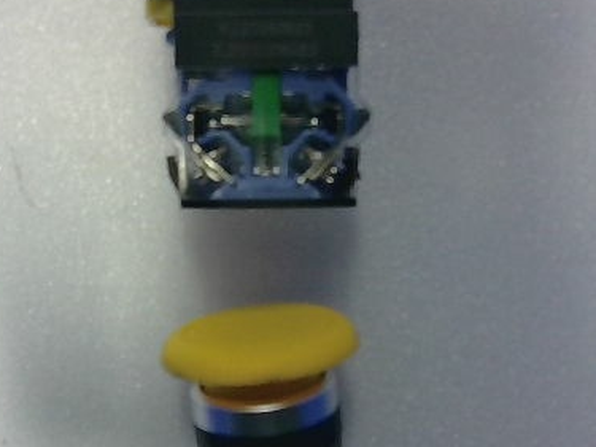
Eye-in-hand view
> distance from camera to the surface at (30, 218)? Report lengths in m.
~0.158 m
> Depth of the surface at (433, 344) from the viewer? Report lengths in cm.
~17.0 cm
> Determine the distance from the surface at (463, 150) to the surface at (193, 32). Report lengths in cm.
~6.9 cm
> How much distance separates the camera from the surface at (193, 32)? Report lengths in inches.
~5.1 in
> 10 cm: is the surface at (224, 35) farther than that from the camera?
yes
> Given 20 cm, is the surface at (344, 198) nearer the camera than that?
yes
